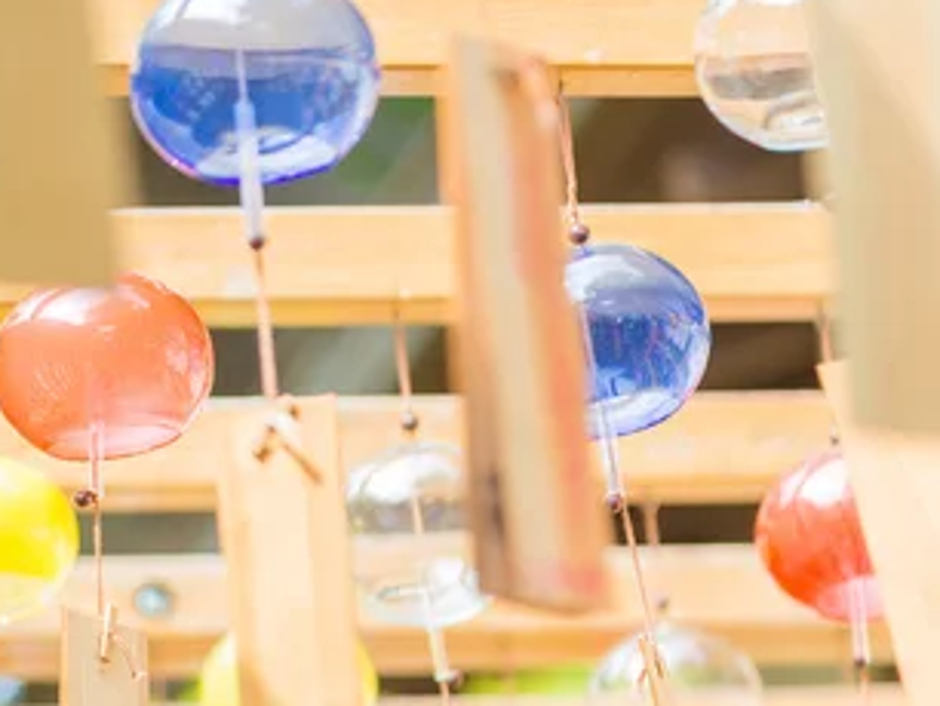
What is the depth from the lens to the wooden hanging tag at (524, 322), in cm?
126.9
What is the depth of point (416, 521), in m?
1.769
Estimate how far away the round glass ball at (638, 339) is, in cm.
158.2
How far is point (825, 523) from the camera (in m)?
1.789
